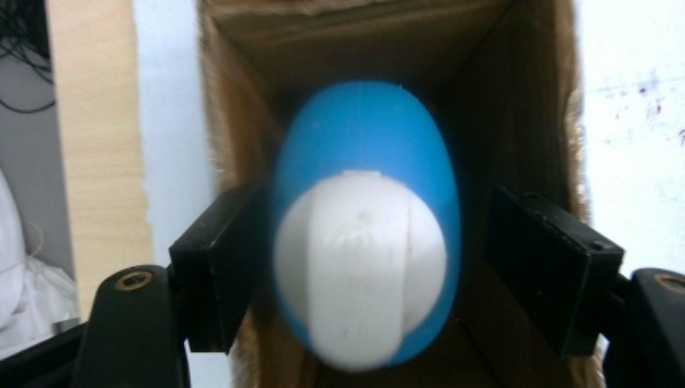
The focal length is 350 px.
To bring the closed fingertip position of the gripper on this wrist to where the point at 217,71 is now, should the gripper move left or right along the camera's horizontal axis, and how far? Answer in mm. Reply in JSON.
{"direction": "left", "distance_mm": 46}

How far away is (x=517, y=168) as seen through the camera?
4.18 inches

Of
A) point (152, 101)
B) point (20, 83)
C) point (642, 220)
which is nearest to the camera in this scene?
point (642, 220)

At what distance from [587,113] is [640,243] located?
0.098 meters

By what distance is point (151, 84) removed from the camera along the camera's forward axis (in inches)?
11.00

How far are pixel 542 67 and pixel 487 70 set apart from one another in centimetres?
2.6

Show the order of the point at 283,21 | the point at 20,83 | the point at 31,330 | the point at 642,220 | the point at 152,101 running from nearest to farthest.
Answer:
the point at 283,21, the point at 642,220, the point at 152,101, the point at 31,330, the point at 20,83

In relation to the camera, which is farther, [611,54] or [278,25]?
[611,54]

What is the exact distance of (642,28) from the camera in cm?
24.5

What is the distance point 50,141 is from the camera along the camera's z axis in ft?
3.371

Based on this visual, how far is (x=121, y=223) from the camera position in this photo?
0.289 m

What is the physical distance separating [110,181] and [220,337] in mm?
284

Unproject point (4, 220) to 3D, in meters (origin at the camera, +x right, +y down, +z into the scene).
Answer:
(-0.974, 0.075, 1.002)

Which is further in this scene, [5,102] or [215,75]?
[5,102]

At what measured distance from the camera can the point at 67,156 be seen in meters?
0.297

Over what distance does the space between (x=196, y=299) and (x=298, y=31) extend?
8.2 cm

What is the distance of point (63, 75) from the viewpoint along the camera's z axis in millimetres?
297

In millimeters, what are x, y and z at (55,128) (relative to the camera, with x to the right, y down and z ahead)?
(-846, -194, 1024)

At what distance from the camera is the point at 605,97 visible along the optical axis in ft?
0.806

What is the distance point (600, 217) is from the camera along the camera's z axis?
0.804 ft

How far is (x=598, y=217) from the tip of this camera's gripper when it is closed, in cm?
21.6

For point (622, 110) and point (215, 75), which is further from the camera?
point (622, 110)

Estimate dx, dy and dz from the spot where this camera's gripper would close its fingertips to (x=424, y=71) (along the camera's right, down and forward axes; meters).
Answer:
(0.025, -0.060, 0.035)

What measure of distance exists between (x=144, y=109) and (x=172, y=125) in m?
0.028

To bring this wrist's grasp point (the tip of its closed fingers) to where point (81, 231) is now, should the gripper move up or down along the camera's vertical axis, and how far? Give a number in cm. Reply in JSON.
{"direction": "down", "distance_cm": 2.4}

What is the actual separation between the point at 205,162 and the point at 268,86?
0.521 ft

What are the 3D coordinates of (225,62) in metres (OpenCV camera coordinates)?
(-0.036, -0.040, 0.106)
